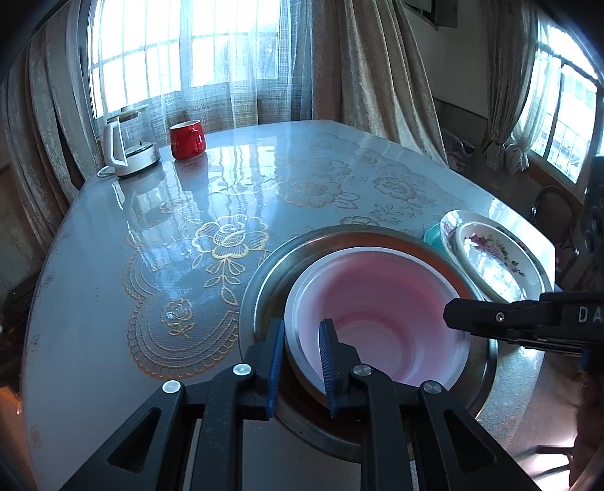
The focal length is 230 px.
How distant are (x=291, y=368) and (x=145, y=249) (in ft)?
0.80

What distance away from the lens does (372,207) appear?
0.33 metres

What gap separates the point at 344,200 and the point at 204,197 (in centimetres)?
21.6

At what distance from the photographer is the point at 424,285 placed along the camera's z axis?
142 millimetres

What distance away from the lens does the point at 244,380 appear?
7.0cm

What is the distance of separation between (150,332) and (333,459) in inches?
6.95

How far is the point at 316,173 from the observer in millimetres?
407

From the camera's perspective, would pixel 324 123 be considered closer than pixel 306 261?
No

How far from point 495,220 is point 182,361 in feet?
1.81

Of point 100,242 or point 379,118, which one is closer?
point 100,242

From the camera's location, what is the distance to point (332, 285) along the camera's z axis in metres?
0.15

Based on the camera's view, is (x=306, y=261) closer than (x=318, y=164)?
Yes

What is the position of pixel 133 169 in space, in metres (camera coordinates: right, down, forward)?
(-0.399, -0.225, 0.417)

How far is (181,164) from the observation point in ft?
1.50

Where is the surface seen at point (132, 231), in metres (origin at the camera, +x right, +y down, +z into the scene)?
(-0.245, -0.046, 0.272)

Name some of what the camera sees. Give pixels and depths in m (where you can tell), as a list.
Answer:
- red mug [187, 140]: 0.440 m
- steel basin [264, 287]: 0.142 m
- glass kettle [125, 151]
- bowl [378, 310]: 0.161 m

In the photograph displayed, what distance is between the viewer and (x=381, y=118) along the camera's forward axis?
3.005 feet

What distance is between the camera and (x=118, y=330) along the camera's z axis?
0.534 feet
